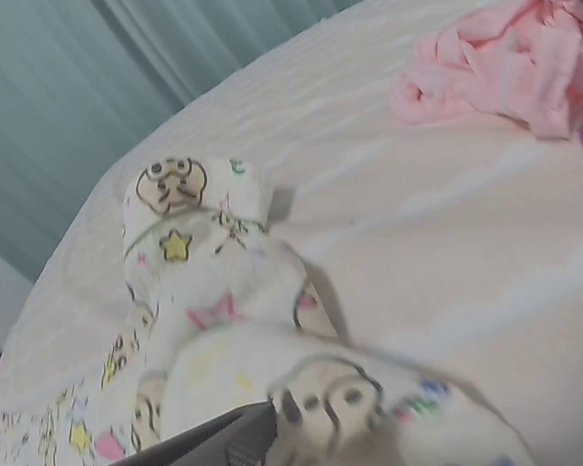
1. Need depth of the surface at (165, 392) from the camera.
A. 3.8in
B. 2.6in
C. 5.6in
C
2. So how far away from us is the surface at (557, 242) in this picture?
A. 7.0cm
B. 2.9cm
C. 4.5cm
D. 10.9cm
D
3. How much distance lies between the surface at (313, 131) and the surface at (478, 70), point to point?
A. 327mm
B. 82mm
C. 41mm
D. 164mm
D
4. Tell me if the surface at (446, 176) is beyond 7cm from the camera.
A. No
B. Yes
B
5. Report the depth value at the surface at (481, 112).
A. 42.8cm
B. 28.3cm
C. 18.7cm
C
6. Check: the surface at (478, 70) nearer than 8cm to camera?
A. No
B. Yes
A
